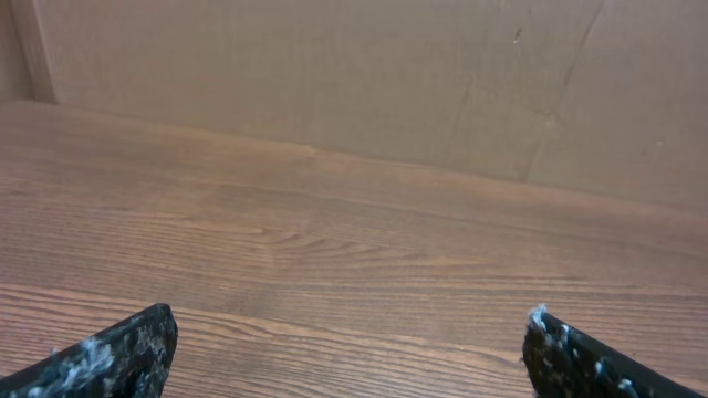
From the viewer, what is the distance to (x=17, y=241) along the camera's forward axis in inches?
12.77

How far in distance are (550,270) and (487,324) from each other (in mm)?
139

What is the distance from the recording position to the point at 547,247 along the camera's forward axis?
45.2 cm

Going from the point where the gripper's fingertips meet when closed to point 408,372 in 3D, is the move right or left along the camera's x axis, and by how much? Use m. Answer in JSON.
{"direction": "right", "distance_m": 0.042}

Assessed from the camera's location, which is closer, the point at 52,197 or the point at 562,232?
the point at 52,197

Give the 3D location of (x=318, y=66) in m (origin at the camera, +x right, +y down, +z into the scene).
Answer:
(-0.057, -0.205, 0.552)

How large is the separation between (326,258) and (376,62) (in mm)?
327

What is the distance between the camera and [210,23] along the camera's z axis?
20.72 inches

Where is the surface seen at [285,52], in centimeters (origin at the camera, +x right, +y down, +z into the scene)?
(-10.5, -22.3, 54.3)

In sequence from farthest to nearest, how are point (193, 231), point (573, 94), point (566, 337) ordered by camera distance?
point (573, 94)
point (193, 231)
point (566, 337)

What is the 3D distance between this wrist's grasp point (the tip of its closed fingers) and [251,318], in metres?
0.222

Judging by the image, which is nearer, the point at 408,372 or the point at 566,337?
the point at 566,337

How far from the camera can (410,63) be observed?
1.791ft

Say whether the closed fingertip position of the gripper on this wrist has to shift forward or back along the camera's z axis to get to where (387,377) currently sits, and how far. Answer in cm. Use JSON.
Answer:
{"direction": "forward", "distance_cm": 16.9}

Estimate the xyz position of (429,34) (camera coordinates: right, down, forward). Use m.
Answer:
(0.110, -0.243, 0.526)

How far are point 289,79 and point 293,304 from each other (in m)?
0.379

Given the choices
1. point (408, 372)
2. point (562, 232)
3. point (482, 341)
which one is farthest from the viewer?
point (562, 232)

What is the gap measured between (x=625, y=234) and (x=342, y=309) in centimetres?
45.1

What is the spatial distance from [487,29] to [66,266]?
57.9cm

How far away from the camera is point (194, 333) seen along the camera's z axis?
0.891 ft

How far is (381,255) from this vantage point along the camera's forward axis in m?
0.388

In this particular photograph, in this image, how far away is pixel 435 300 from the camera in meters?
0.342

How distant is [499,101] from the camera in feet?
1.866

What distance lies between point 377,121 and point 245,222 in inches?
11.45

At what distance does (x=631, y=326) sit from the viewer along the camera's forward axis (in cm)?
35.0

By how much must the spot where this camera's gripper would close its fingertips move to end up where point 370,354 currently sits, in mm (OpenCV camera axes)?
(13, 87, 185)

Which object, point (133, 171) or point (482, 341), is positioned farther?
point (133, 171)
